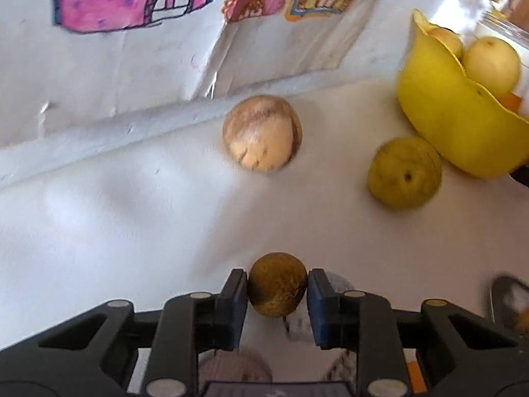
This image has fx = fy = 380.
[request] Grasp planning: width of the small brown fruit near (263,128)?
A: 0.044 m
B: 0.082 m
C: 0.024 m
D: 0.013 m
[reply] A
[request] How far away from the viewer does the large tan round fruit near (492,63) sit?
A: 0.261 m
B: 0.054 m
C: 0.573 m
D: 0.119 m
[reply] A
